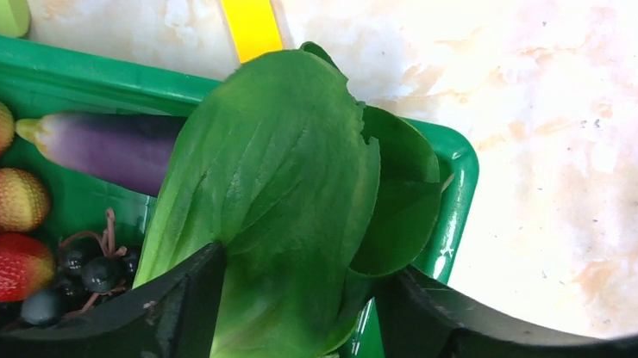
> Is the purple eggplant at (104, 146) left or right of the gripper, and by how much?
(A) right by 0.094 m
(B) left by 0.094 m
(B)
> How far past the fingertips, in the pointing direction, is the purple eggplant at (104, 146)?
(A) 0.029 m
(B) 0.059 m
(B)
> What is the lateral distance, with direction, from the gripper tips to the broad bok choy leaf at (285, 172)?
Left by 0.003 m.
> How far does the yellow block at (251, 27) sit to either side of the jaws?
(A) right by 0.023 m
(B) left by 0.023 m
(B)
